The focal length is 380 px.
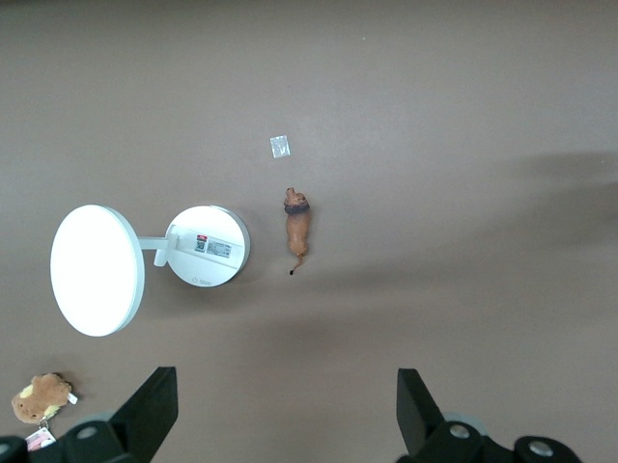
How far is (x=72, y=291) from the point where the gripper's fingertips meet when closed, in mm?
276

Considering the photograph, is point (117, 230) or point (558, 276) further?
point (558, 276)

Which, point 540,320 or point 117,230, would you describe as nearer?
point 117,230

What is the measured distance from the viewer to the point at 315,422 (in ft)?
1.94

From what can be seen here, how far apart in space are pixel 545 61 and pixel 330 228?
0.38 meters

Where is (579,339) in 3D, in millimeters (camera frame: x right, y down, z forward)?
(405, 156, 560)

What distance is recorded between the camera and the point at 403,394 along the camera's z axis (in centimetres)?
13.9

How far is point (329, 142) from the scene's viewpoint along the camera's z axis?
0.55 metres

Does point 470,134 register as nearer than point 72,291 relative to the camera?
No

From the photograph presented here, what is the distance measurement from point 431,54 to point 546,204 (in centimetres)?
27.5

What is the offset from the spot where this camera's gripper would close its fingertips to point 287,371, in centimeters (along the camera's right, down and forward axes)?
(-2.8, 15.1, 41.9)

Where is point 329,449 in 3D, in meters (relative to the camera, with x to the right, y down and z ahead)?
(0.028, 0.343, 0.594)

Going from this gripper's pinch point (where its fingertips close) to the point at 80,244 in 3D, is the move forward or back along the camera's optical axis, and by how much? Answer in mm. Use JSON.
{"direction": "forward", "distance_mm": 172}

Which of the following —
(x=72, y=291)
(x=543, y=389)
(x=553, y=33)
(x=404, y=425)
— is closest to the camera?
(x=404, y=425)

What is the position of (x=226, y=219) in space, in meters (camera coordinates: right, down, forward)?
(-0.121, -0.023, 0.528)

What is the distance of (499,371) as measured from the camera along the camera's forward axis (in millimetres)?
570

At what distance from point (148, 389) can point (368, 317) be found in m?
0.47

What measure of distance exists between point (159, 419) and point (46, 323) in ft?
1.94

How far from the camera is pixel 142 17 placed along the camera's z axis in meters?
0.54

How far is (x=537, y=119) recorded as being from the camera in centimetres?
53.2

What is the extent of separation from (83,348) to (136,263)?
0.38m

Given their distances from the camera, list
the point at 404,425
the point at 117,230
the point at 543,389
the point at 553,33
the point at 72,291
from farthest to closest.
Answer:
the point at 543,389 > the point at 553,33 > the point at 72,291 > the point at 117,230 > the point at 404,425

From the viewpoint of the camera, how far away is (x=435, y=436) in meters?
0.10

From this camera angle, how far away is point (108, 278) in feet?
1.07

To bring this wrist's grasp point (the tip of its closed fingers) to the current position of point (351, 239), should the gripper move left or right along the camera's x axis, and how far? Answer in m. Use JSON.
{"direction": "right", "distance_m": 0.070}

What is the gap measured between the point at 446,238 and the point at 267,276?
273 millimetres

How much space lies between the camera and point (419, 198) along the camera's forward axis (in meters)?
0.55
